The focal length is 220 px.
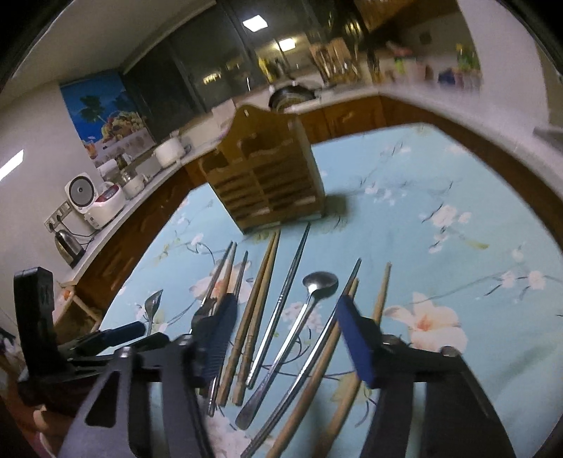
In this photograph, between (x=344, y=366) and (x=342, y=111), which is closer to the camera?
(x=344, y=366)

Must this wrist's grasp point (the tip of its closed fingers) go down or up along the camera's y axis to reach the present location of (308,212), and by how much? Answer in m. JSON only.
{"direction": "up", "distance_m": 0.078}

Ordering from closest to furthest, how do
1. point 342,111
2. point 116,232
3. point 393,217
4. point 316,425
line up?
point 316,425 → point 393,217 → point 116,232 → point 342,111

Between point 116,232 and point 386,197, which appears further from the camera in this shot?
point 116,232

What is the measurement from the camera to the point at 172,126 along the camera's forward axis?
1866 mm

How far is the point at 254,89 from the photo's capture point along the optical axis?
1.475 m

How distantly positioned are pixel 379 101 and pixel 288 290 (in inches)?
49.24

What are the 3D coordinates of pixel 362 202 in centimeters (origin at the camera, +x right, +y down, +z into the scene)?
(10.8, -5.5, 29.1)

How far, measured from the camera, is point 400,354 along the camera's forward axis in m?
0.067

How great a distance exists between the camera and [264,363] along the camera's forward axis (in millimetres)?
174

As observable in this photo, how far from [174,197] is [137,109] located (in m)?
1.507

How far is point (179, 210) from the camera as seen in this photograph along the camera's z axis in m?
0.609

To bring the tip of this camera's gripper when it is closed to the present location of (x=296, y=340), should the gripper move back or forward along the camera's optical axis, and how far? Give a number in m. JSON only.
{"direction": "forward", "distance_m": 0.053}

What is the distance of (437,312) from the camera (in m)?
0.142

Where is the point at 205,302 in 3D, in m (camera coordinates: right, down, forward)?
(-0.107, 0.079, 0.265)

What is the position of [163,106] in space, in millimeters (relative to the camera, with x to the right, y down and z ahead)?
(-1314, -1451, 1711)

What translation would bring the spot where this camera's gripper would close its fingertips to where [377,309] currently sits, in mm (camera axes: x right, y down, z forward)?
(79, 22, 43)

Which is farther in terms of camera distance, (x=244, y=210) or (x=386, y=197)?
(x=244, y=210)

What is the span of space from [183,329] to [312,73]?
68.65 inches

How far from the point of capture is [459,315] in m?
0.128

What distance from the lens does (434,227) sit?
0.205 meters

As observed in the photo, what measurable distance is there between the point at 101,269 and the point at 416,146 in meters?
1.276

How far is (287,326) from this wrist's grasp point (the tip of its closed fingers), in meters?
0.080

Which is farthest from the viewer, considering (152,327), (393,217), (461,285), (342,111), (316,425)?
(342,111)

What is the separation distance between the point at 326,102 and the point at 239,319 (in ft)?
4.042

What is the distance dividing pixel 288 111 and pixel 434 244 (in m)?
1.235

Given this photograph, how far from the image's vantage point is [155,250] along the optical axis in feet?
1.538
